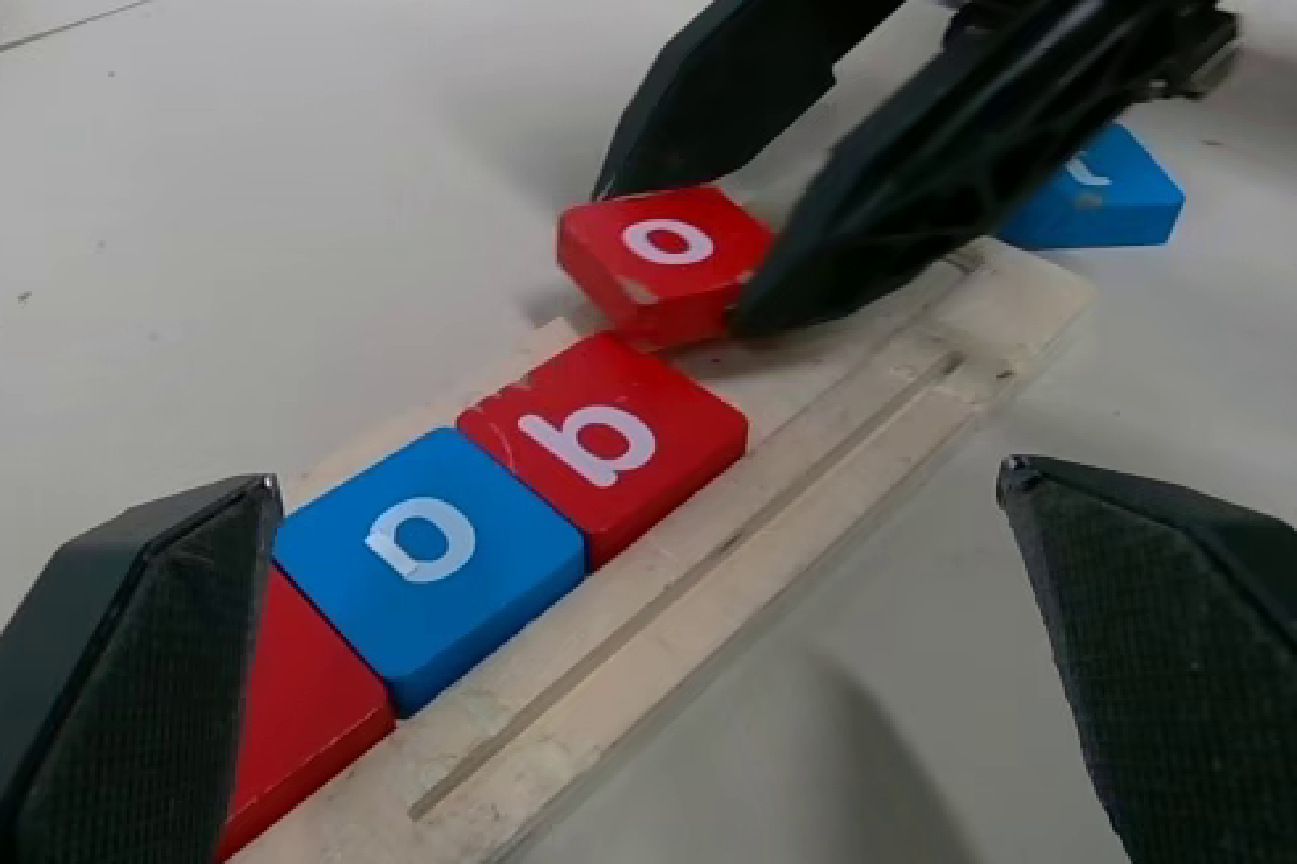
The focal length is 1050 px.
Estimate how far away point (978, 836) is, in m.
0.11
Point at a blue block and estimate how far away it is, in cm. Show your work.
Location: (431, 556)
Endpoints: (335, 627), (519, 481)
Apparent span = √((519 − 335)² + (627 − 481)²) = 235 px
Real span ≈ 3.1 cm
Depth = focal length × real span / apparent span = 1050 × 3.1 / 235 = 13.9 cm
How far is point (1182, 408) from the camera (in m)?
0.16
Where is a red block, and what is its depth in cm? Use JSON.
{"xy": [608, 432], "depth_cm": 14.7}
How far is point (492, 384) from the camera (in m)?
0.17
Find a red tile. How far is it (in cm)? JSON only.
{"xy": [320, 714], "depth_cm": 11.7}
